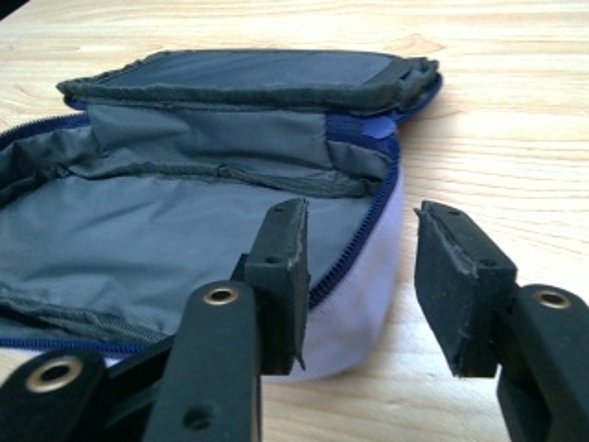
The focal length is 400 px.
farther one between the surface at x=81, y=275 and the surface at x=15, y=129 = surface at x=15, y=129
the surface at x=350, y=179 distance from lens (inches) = 7.2
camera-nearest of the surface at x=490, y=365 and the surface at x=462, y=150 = surface at x=490, y=365
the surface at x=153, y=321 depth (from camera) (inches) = 6.5
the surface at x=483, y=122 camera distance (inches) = 7.8
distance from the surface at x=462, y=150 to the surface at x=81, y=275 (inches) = 7.4
